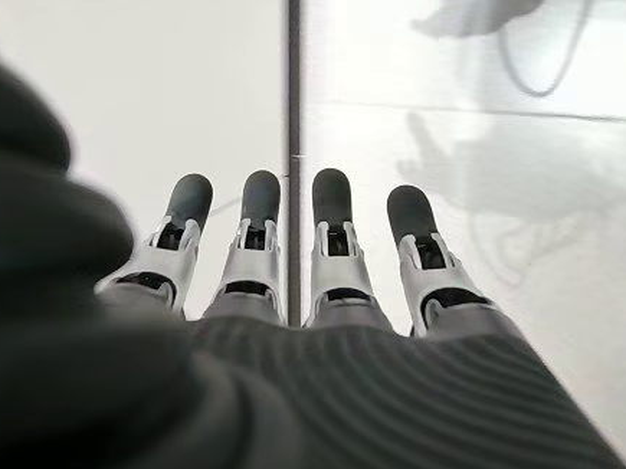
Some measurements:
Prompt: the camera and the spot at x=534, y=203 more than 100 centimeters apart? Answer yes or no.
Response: no

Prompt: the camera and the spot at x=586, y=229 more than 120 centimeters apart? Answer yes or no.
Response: no

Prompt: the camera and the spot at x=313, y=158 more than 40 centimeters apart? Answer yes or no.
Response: yes

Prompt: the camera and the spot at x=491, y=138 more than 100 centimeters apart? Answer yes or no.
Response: no

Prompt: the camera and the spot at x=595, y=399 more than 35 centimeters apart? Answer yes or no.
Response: yes

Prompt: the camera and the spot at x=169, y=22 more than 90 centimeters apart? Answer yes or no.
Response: no

